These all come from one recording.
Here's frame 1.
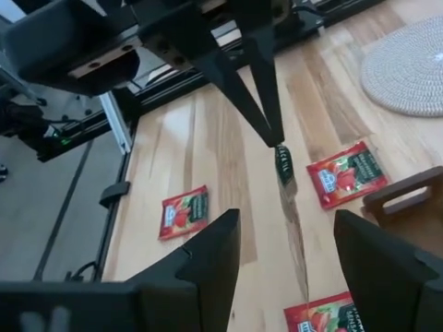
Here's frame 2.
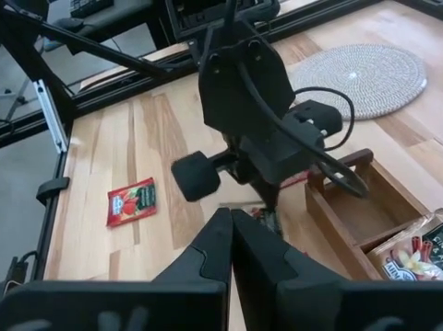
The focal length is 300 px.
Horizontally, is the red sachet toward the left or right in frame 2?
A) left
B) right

A

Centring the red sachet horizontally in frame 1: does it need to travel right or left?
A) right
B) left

B

